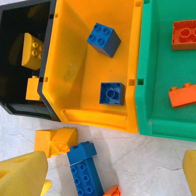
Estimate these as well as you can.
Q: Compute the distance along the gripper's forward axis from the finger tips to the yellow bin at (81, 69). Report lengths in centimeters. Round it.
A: Roughly 19 cm ahead of the tips.
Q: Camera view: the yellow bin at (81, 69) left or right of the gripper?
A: left
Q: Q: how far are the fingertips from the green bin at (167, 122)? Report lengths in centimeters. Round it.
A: About 10 cm from the green bin at (167, 122).
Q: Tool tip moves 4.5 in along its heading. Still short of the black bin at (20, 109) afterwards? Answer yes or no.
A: Yes.
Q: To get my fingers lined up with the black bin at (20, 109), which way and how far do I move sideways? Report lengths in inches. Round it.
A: About 6 in to the left.
